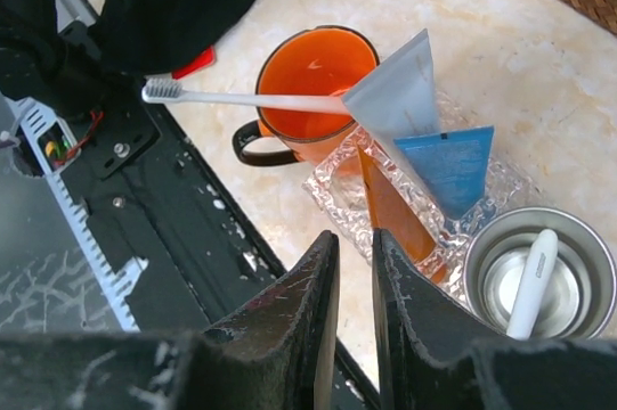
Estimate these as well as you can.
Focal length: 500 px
### In photo terms, if a rope tied to the blue tube at pixel (x=447, y=156) is pulled rightwards, does the blue tube at pixel (x=447, y=156) move away from the centre or toward the centre?
away from the centre

### If the image is covered over from the bottom upward, is the white toothbrush at pixel (x=164, y=90) hidden before the blue tube at pixel (x=447, y=156)?
no

### Switching sharp focus from the blue tube at pixel (x=447, y=156) to the orange mug at pixel (x=326, y=58), should the focus distance move farther or nearer?
farther

### If an editor dragged the two together until they overlapped, respecting occlusion by depth, which of the blue tube at pixel (x=447, y=156) or the orange mug at pixel (x=326, y=58) would get covered?
the orange mug

### Approaching the white toothbrush at pixel (x=164, y=90) to sweep it over to the blue tube at pixel (x=447, y=156): come at it from the right or left, in camera terms?
left

### To place a cup beside the white toothbrush at pixel (x=164, y=90) on the side away from the orange mug at pixel (x=326, y=58), should it go right or left of the white toothbrush at pixel (x=164, y=90) in the image?
left

